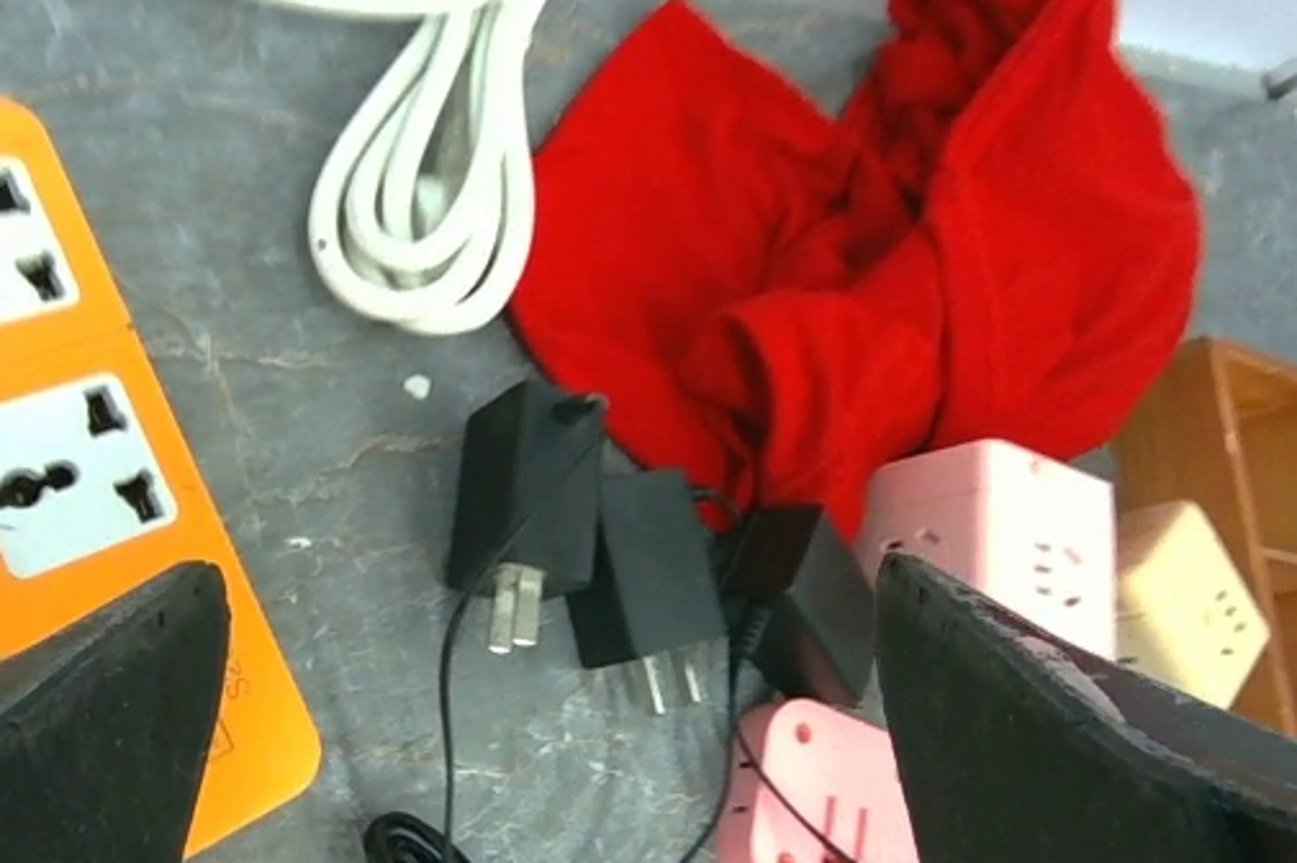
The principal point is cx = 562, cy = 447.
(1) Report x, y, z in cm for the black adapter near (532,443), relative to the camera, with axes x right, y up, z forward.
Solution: (-0.7, 0.1, 27.5)
